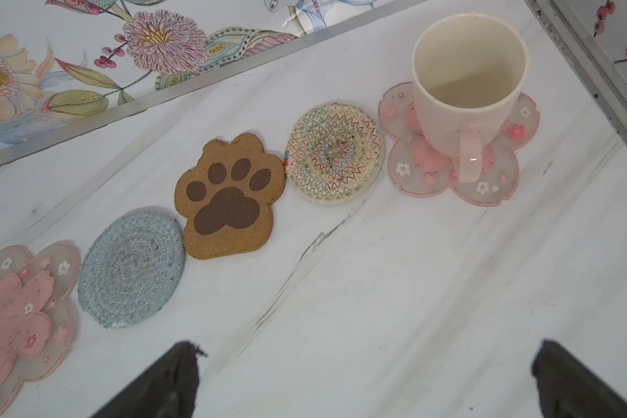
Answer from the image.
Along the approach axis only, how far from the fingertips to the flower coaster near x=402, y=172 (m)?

0.229 meters

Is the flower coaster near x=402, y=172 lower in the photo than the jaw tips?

No

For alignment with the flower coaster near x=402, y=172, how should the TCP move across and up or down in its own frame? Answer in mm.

Right: 41 millimeters, down: 66 millimeters

